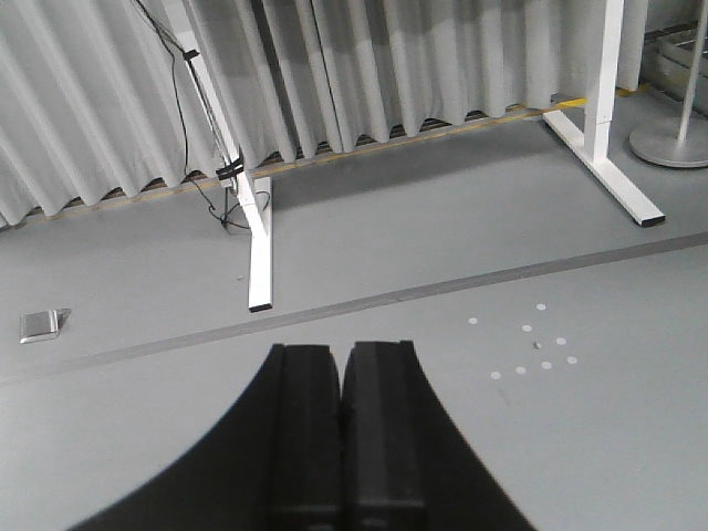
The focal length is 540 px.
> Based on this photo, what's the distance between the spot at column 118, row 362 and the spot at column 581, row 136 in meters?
1.56 m
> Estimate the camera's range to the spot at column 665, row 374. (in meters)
1.08 m
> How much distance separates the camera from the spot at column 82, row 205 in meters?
2.10 m
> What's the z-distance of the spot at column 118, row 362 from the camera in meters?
1.42 m
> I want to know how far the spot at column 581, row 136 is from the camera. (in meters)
1.79 m
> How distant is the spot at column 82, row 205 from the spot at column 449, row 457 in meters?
2.26 m
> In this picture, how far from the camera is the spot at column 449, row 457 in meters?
0.09 m
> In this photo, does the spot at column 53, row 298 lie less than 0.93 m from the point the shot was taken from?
no
